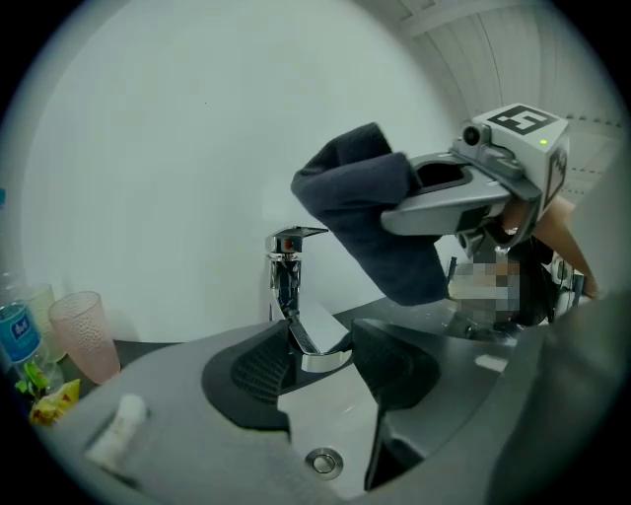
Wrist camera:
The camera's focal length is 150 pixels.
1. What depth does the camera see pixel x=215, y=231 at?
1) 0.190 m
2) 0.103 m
1
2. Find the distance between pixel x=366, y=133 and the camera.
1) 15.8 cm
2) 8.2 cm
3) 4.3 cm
2
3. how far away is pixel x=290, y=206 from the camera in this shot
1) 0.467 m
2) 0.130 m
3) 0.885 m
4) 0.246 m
4
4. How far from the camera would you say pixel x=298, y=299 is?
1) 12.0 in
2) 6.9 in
2
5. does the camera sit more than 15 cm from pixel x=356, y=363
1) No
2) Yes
1
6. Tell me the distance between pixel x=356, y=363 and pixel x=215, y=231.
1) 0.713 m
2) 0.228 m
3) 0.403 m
2
